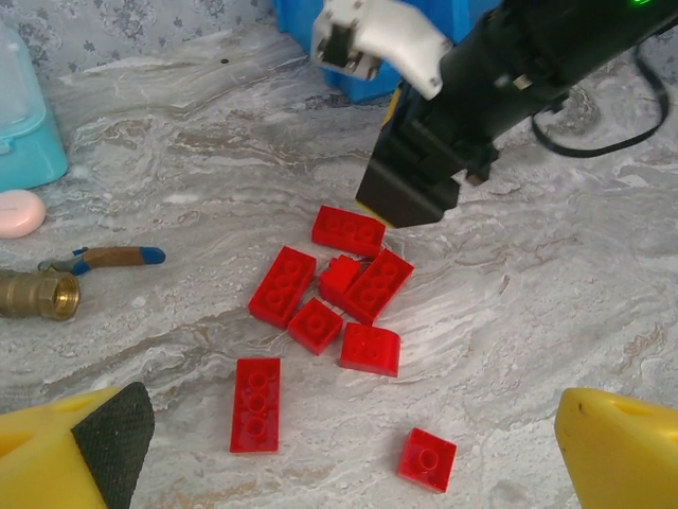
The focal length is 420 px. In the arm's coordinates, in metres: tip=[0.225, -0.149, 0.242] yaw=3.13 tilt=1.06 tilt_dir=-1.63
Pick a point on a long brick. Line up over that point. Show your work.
Long brick: at (255, 404)
Where the gripper would land: (325, 500)
Gap right in the image ≈ -0.052 m
Gap up in the image ≈ 0.057 m
Image right, in the arm's axes = (cos(yaw), sin(yaw)) = (cos(3.13), sin(3.13)) = (-1.000, 0.012)
Image up, in the arm's axes = (-sin(yaw), cos(yaw)) = (-0.012, -1.000)
Move = gap right × image right + gap up × image up = -0.052 × (-1.000, 0.012) + 0.057 × (-0.012, -1.000) = (0.051, -0.058) m
Target = tip + move = (0.225, -0.149) + (0.051, -0.058) = (0.276, -0.207) m
Length of the move = √(0.051² + (-0.058)²) = 0.077 m
Lined up before the move (within 0.02 m)? 0.077 ≥ 0.02, so no
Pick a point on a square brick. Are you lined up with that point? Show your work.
Square brick: at (428, 459)
Where the gripper would land: (325, 500)
Gap right in the image ≈ 0.069 m
Gap up in the image ≈ 0.024 m
Image right, in the arm's axes = (cos(yaw), sin(yaw)) = (cos(3.13), sin(3.13)) = (-1.000, 0.012)
Image up, in the arm's axes = (-sin(yaw), cos(yaw)) = (-0.012, -1.000)
Move = gap right × image right + gap up × image up = 0.069 × (-1.000, 0.012) + 0.024 × (-0.012, -1.000) = (-0.069, -0.023) m
Target = tip + move = (0.225, -0.149) + (-0.069, -0.023) = (0.156, -0.172) m
Length of the move = √((-0.069)² + (-0.023)²) = 0.073 m
Lined up (within 0.02 m)? 0.073 ≥ 0.02, so no
